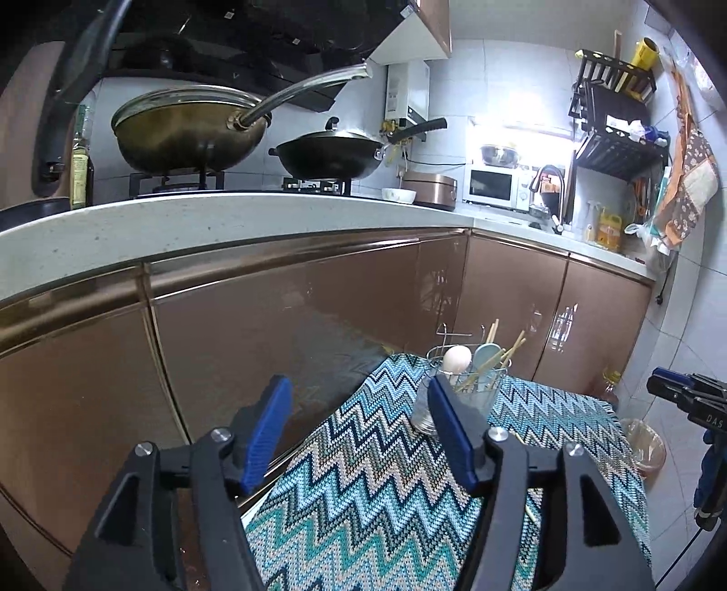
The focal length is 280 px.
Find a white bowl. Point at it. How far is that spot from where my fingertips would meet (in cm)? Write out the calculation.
Where the fingertips would meet: at (359, 379), depth ≈ 13.1 cm
White bowl: at (400, 193), depth ≈ 129.9 cm
Forward = object depth − fingertip depth = 129.9 − 13.1 = 116.8 cm
Right of the fingertips ≈ 20.1 cm
Down from the fingertips ≈ -59.2 cm
Distance = √(forward² + right² + down²) = √(116.8² + 20.1² + (-59.2)²) = 132.5 cm
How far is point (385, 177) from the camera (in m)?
1.475
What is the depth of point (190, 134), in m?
0.312
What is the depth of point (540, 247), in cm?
94.9
